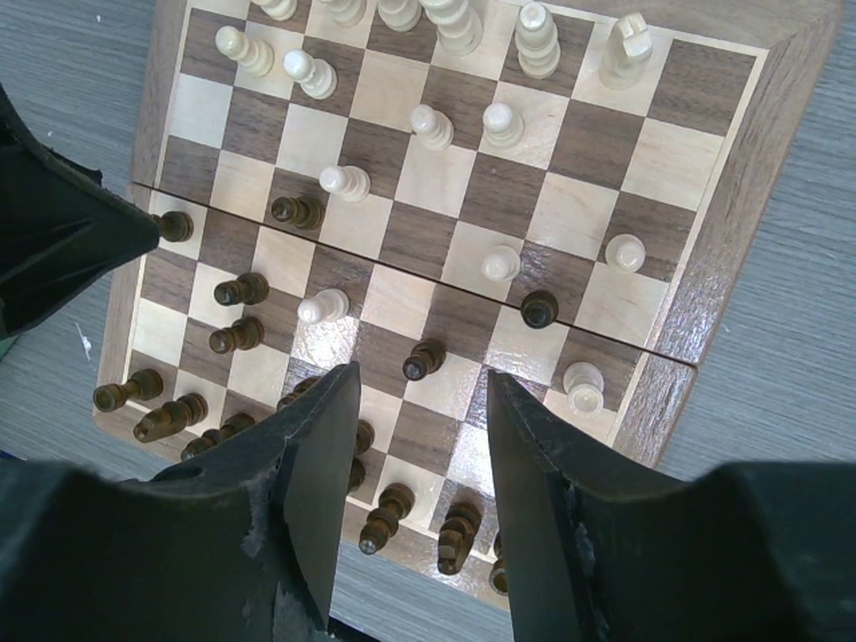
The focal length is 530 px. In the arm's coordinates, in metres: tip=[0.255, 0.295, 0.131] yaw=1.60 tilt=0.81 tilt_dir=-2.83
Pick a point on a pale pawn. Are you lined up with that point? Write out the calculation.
Pale pawn: at (254, 54)
Going straight down, the gripper lands at: (479, 340)
Gap right in the image ≈ -0.098 m
Gap up in the image ≈ 0.125 m
Image right, in the arm's axes = (cos(yaw), sin(yaw)) = (cos(1.60), sin(1.60)) = (-0.029, 1.000)
Image up, in the arm's axes = (-sin(yaw), cos(yaw)) = (-1.000, -0.029)
Move = gap right × image right + gap up × image up = -0.098 × (-0.029, 1.000) + 0.125 × (-1.000, -0.029) = (-0.122, -0.102) m
Target = tip + move = (0.255, 0.295) + (-0.122, -0.102) = (0.133, 0.193) m
Length of the move = √((-0.122)² + (-0.102)²) = 0.159 m
Lined up (within 0.02 m)? 0.159 ≥ 0.02, so no
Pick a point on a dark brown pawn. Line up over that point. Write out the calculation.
Dark brown pawn: at (143, 387)
Going straight down, the gripper lands at: (479, 340)
Gap right in the image ≈ -0.175 m
Gap up in the image ≈ -0.032 m
Image right, in the arm's axes = (cos(yaw), sin(yaw)) = (cos(1.60), sin(1.60)) = (-0.029, 1.000)
Image up, in the arm's axes = (-sin(yaw), cos(yaw)) = (-1.000, -0.029)
Move = gap right × image right + gap up × image up = -0.175 × (-0.029, 1.000) + (-0.032) × (-1.000, -0.029) = (0.037, -0.174) m
Target = tip + move = (0.255, 0.295) + (0.037, -0.174) = (0.292, 0.121) m
Length of the move = √(0.037² + (-0.174)²) = 0.178 m
Lined up before the move (within 0.02 m)? 0.178 ≥ 0.02, so no
